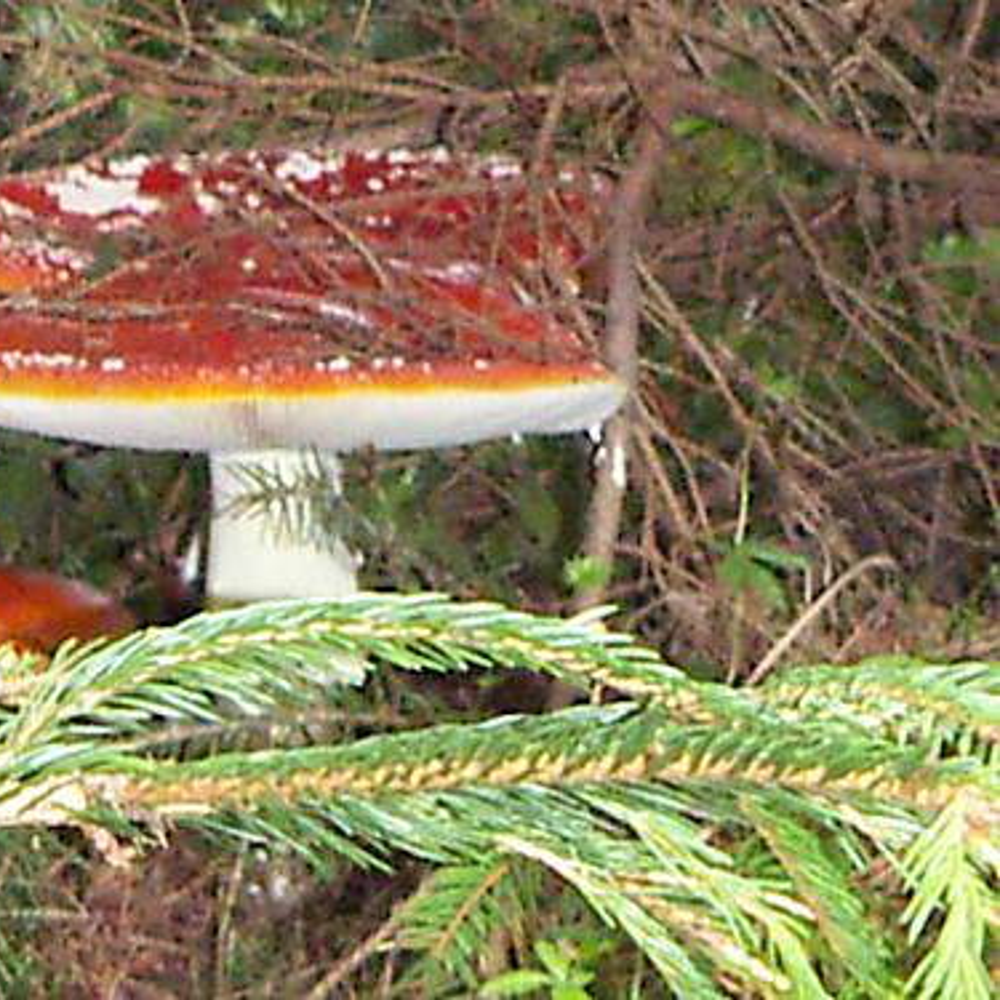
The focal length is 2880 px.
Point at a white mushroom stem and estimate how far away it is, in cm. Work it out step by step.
Position in the image: (273, 529)
Edge pixels: (252, 452), (289, 596)
Span in pixels = sqrt((289 - 252)^2 + (596 - 452)^2) = 149 px
Physical span ≈ 3.1 cm
Distance from the camera = focal length * physical span / span in pixels = 2880 * 3.1 / 149 = 59.9 cm
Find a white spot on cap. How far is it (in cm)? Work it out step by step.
Position in the image: (100, 193)
Edge pixels: (46, 188), (161, 204)
Span in pixels = sqrt((161 - 46)^2 + (204 - 188)^2) = 116 px
Physical span ≈ 2.4 cm
Distance from the camera = focal length * physical span / span in pixels = 2880 * 2.4 / 116 = 59.6 cm
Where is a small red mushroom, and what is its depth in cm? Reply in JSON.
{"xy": [230, 198], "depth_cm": 57.8}
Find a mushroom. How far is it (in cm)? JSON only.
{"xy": [265, 382], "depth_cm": 53.3}
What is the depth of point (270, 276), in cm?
55.9
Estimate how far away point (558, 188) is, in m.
0.579
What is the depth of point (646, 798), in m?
0.342
